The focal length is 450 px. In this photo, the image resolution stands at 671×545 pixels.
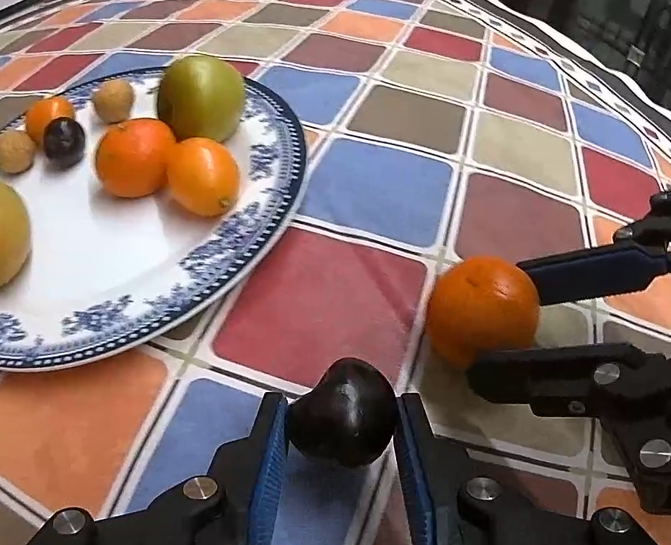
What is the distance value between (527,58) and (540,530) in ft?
1.378

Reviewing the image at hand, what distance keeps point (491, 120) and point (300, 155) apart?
0.477 ft

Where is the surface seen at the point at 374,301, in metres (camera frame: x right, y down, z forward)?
(0.015, 0.011, 0.173)

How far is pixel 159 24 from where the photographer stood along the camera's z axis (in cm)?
36.2

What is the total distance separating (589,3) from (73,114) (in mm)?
1487

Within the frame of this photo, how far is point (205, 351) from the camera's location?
0.505 ft

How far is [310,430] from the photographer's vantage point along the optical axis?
11.0 cm

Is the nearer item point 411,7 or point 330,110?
point 330,110

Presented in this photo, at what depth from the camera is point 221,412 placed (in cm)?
14.0

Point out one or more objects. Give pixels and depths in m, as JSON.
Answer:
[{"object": "dark plum", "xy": [343, 417], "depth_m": 0.108}, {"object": "blue-rimmed plate", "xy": [112, 344], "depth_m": 0.138}, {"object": "orange", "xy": [482, 308], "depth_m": 0.137}]

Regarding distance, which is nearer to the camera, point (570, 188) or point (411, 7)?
point (570, 188)

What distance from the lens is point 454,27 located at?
0.391 metres

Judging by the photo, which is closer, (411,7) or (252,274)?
(252,274)

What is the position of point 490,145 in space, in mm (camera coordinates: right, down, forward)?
(94, -78, 251)

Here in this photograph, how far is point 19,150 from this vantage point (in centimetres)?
20.1

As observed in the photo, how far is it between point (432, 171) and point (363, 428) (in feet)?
0.518

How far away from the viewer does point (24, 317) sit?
146 millimetres

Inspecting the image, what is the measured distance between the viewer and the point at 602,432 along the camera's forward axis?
0.140 m
